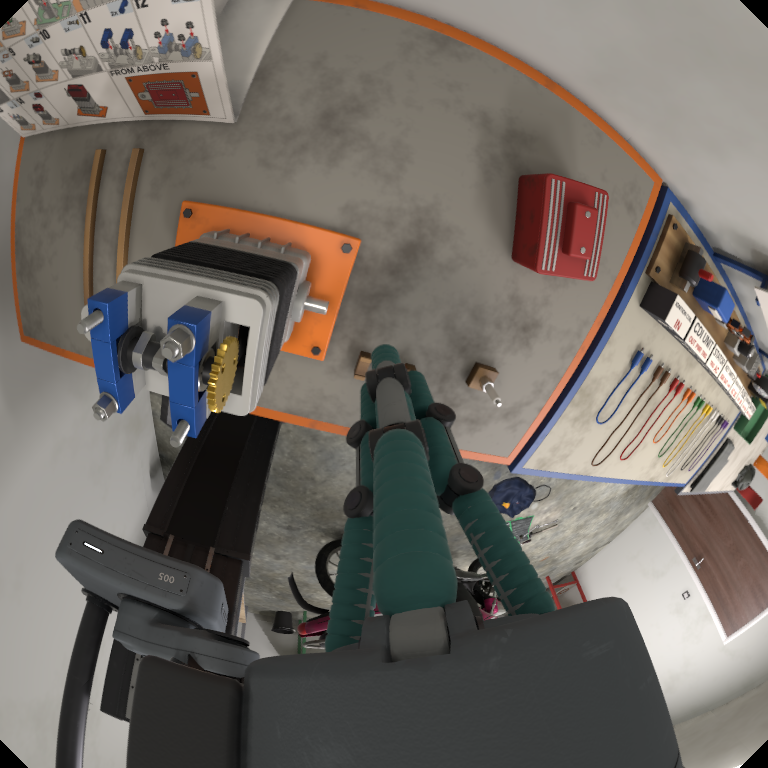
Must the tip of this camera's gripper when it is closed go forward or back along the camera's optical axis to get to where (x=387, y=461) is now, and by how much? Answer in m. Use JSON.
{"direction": "back", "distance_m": 0.094}

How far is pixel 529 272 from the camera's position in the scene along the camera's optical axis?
359 mm

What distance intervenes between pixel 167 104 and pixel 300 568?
2.887 m

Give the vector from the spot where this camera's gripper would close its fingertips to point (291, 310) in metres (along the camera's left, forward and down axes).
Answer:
(0.100, 0.134, -0.077)

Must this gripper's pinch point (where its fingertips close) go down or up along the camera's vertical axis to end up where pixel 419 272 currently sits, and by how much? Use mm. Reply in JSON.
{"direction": "up", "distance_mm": 132}

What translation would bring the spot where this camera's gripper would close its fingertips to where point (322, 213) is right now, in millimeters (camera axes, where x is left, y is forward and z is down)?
(72, 130, -188)

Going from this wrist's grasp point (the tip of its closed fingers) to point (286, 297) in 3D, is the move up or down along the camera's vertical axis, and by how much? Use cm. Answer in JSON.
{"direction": "up", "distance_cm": 7.0}

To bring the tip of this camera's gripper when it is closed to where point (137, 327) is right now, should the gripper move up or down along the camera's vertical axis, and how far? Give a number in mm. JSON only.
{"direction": "up", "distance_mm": 38}

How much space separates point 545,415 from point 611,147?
44.2 centimetres

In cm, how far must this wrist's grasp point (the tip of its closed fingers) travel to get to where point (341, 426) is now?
30.4

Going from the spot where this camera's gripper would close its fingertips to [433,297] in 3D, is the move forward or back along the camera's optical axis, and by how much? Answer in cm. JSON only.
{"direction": "forward", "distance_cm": 19.5}

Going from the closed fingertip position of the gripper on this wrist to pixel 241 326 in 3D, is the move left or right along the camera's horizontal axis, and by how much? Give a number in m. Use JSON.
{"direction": "left", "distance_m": 0.113}

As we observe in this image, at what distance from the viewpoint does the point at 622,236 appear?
33.0cm

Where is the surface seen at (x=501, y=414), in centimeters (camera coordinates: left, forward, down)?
(-18.9, 48.2, 4.9)

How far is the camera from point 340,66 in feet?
0.693

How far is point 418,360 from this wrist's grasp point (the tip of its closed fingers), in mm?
246

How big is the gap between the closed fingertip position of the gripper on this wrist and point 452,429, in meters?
0.337

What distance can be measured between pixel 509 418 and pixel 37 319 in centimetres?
84.8

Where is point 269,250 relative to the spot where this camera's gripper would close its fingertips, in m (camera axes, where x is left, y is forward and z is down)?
(0.118, 0.104, -0.134)

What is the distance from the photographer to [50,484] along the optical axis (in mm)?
560
